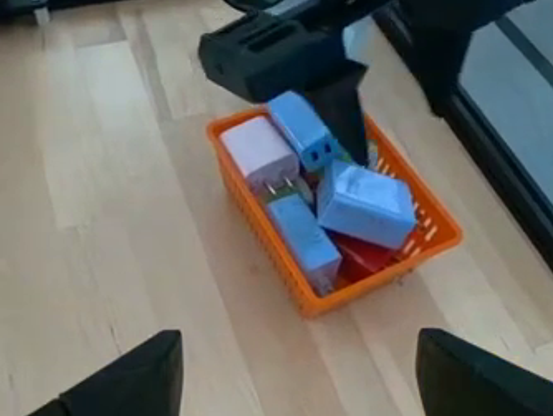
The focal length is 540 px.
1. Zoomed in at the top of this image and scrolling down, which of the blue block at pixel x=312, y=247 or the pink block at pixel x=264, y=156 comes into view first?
the pink block
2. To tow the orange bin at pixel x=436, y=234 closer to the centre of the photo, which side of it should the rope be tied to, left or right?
left
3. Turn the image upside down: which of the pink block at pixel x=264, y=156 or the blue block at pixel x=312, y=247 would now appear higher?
the blue block
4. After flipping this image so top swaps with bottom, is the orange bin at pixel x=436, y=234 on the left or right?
right
